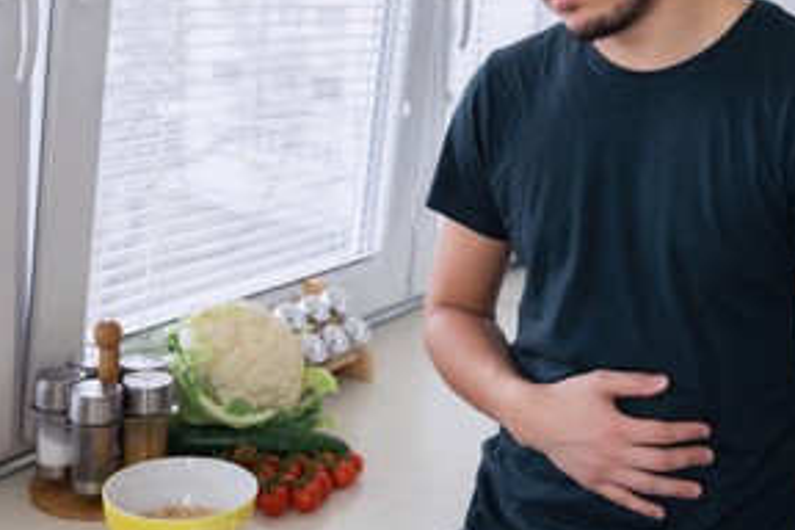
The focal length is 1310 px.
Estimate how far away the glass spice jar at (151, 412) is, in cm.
151.3
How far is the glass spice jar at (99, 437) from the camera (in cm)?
147.3
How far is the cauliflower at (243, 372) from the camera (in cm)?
162.4
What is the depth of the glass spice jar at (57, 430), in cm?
148.9
